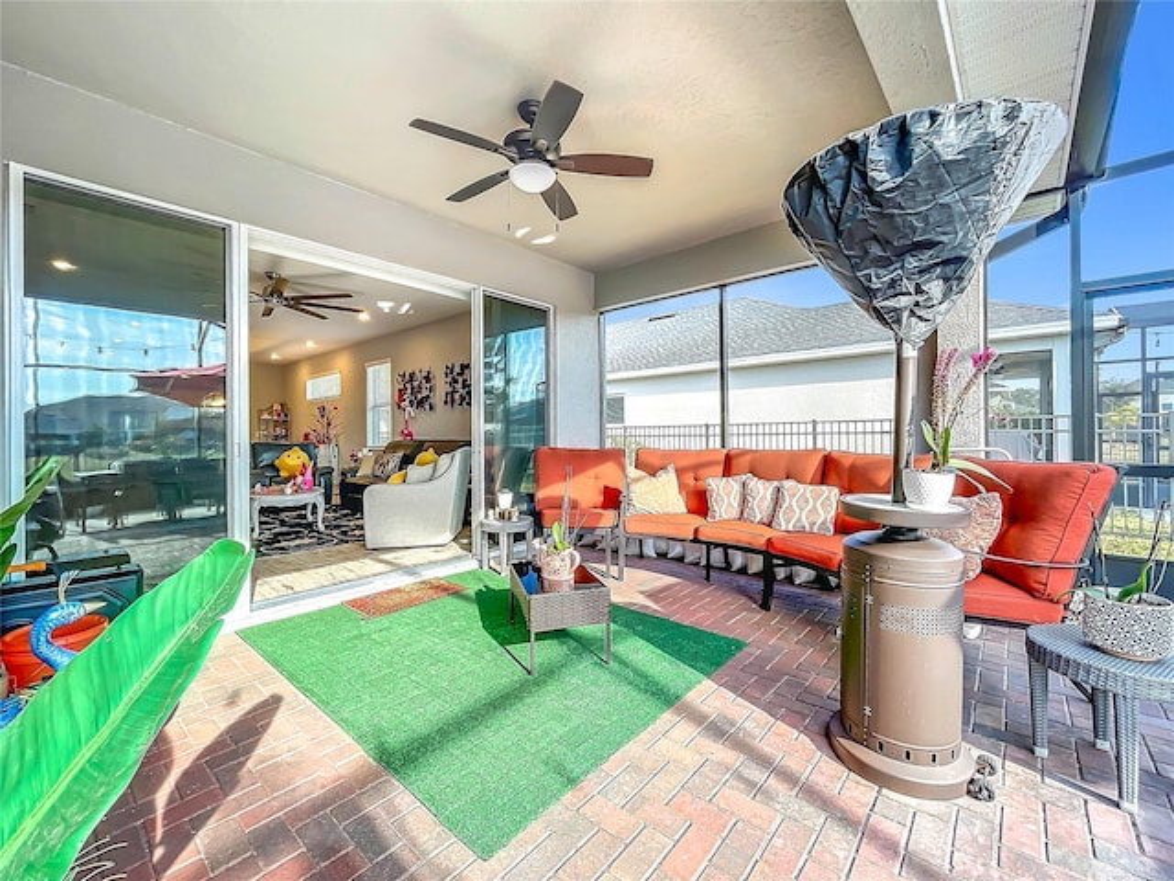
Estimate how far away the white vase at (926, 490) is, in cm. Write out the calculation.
Edges: (903, 487), (954, 487)
Physical size ≈ 18.1 cm
Size in the image = 954 - 903 = 51 px
Focal length ≈ 510 px
Distance = focal length · physical size / size in the image = 510 · 18.1 / 51 = 181.0 cm
